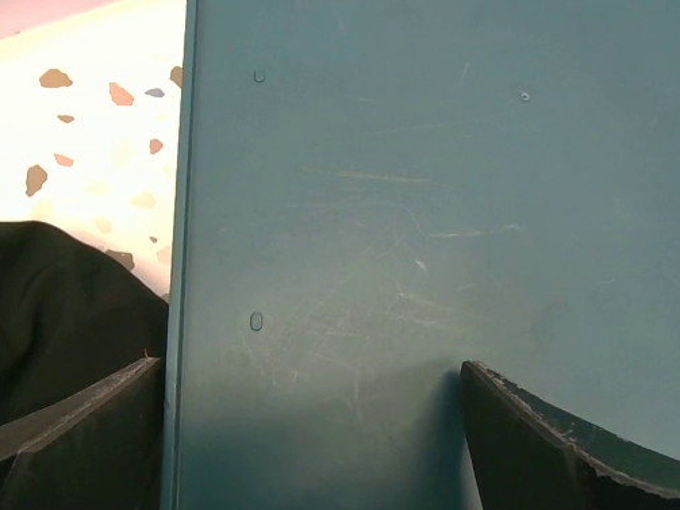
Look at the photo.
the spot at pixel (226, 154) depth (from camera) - 16.0 centimeters
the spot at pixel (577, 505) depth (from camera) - 7.7 centimeters
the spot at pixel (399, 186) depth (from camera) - 16.6 centimeters
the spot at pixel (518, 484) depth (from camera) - 10.1 centimeters
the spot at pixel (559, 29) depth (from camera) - 19.6 centimeters
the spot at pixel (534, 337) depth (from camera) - 15.8 centimeters
